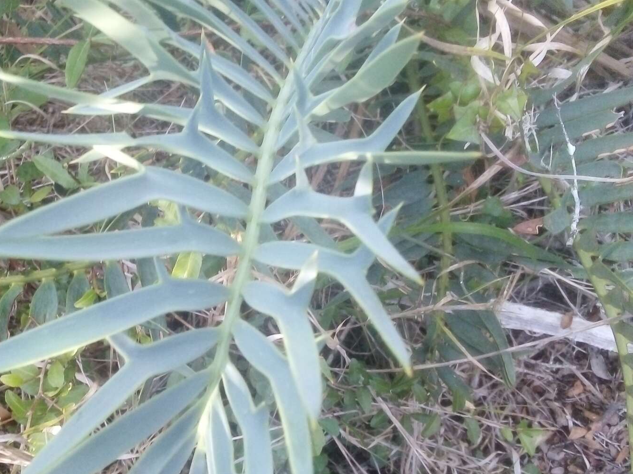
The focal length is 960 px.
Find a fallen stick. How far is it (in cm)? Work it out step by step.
Position in the image: (556, 325)
Endpoints: (497, 311), (615, 339)
Size in the image = √((615 - 497)² + (339 - 311)²) = 121 px
Physical size ≈ 8.2 cm
Distance from the camera = focal length · physical size / size in the image = 960 · 8.2 / 121 = 65.1 cm
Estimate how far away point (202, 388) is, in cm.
37.5
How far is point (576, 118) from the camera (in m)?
0.573
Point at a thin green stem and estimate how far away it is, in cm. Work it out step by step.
Position in the image: (437, 190)
Endpoints: (414, 68), (445, 294)
Size in the image = √((445 - 414)² + (294 - 68)²) = 228 px
Physical size ≈ 14.3 cm
Distance from the camera = focal length · physical size / size in the image = 960 · 14.3 / 228 = 60.2 cm
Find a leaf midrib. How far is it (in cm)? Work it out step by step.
Position in the image: (247, 242)
Endpoints: (198, 436), (288, 74)
Size in the image = √((288 - 198)² + (436 - 74)²) = 373 px
Physical size ≈ 15.0 cm
Distance from the camera = focal length · physical size / size in the image = 960 · 15.0 / 373 = 38.6 cm
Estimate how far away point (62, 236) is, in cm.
34.7
